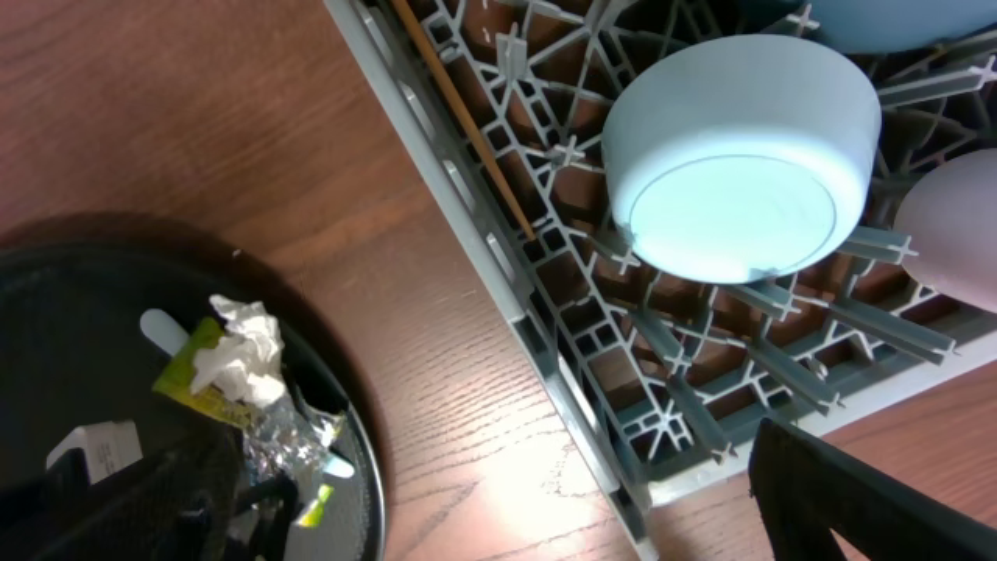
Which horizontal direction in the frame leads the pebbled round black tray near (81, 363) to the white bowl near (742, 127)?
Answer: right
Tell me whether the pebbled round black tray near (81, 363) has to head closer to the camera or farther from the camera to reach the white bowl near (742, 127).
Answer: closer
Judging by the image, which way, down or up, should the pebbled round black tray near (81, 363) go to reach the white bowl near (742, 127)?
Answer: up
